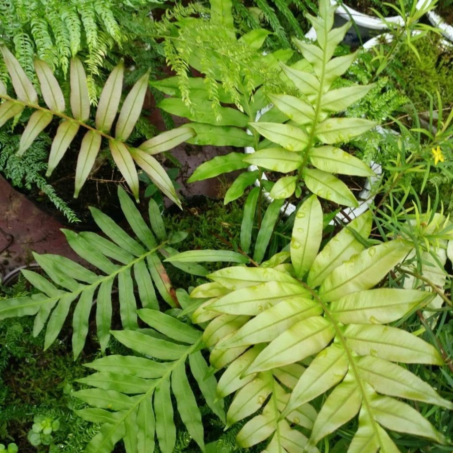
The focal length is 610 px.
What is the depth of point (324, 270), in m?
0.48
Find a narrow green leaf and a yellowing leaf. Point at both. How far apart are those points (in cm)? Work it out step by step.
Narrow green leaf: at (259, 297), depth ~ 45.1 cm
Yellowing leaf: at (362, 270), depth ~ 45.4 cm
Offset in the image plane ~ 8.1 cm
Depth offset = 45.4 - 45.1 = 0.3 cm
Total distance = sqrt(offset in the image plane**2 + depth offset**2) = sqrt(8.1**2 + 0.3**2) = 8.1 cm
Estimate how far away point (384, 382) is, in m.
0.42
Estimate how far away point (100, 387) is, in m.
0.52
